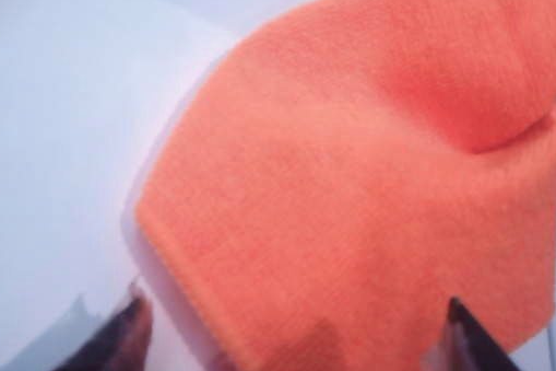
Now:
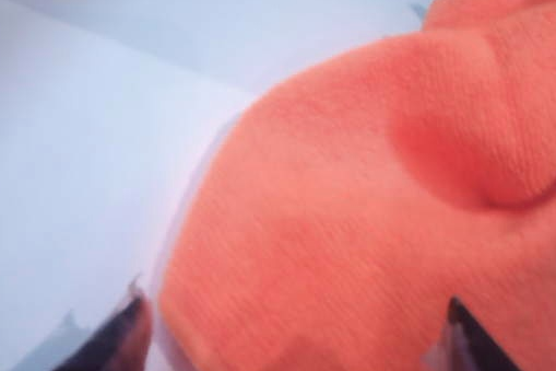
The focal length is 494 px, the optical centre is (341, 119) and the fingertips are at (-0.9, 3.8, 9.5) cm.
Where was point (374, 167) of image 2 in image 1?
[364, 108]
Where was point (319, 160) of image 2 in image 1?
[309, 98]
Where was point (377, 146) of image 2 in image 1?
[368, 86]
